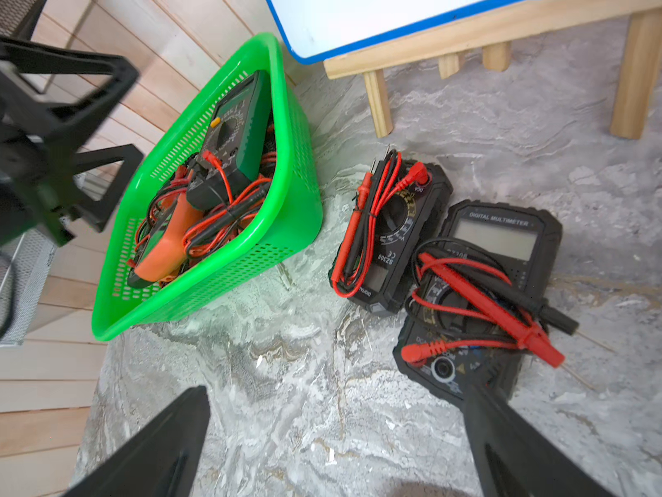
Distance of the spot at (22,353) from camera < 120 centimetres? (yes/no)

Yes

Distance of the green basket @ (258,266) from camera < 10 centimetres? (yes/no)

No

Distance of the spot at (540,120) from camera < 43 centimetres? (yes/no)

Yes

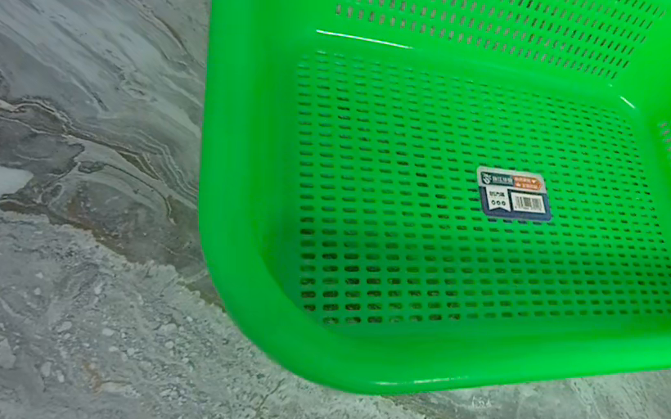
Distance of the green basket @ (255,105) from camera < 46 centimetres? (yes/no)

Yes

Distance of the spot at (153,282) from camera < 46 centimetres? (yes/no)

Yes

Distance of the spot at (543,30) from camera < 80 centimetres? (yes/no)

Yes

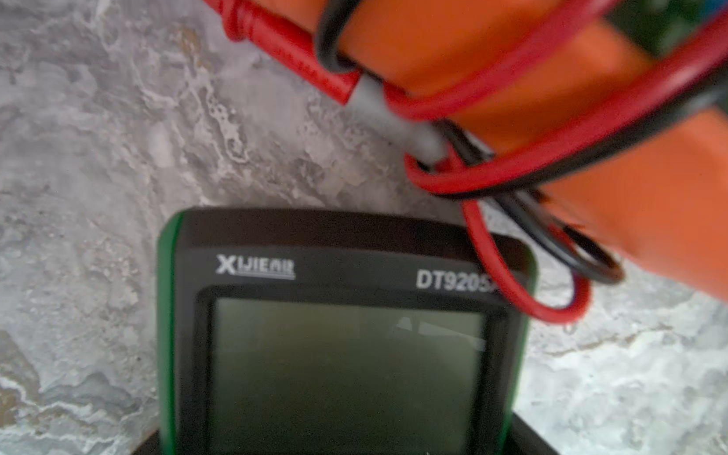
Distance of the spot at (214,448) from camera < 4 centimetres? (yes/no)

No

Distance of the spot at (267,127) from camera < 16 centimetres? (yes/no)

Yes

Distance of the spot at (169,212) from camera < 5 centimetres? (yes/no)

No

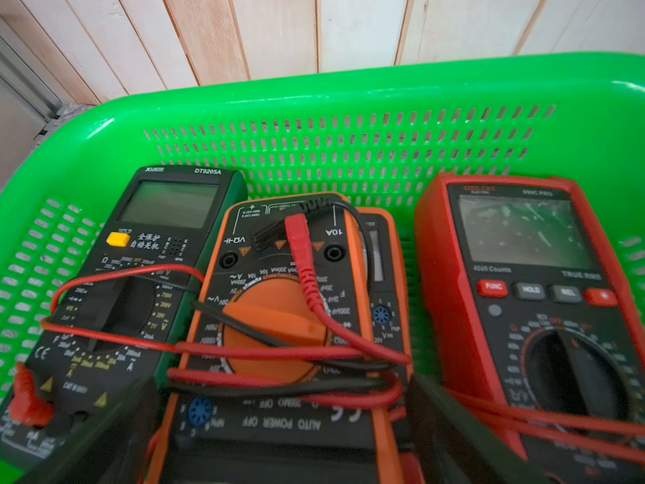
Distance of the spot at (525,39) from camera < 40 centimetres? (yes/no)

Yes

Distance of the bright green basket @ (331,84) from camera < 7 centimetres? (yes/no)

No

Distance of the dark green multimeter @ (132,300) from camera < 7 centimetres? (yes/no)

No

